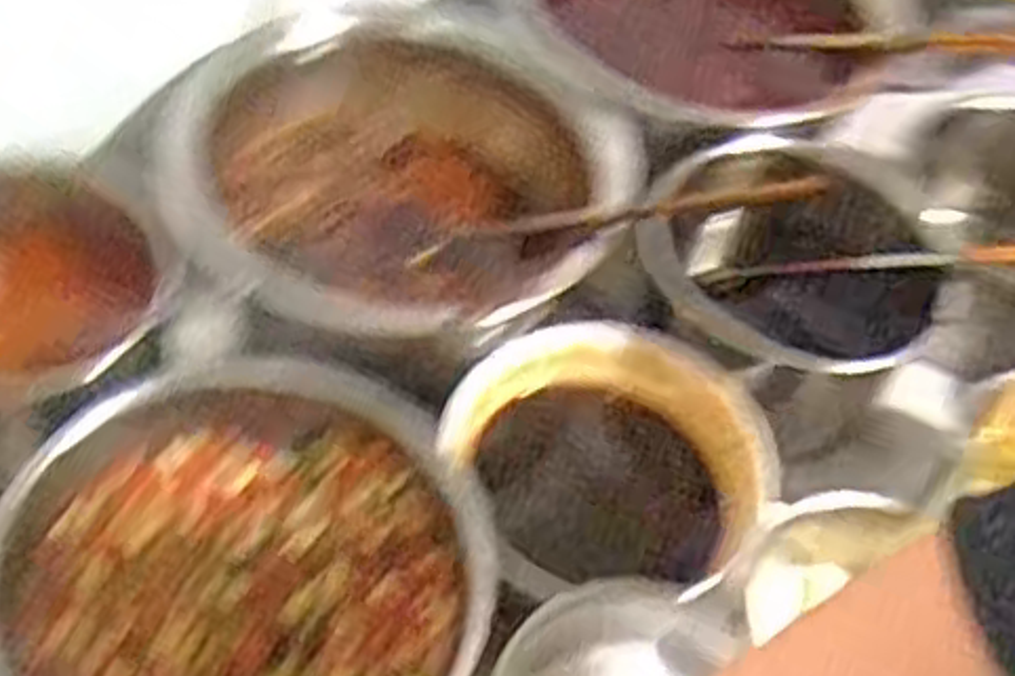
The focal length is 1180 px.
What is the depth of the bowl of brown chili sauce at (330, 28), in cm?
72.4
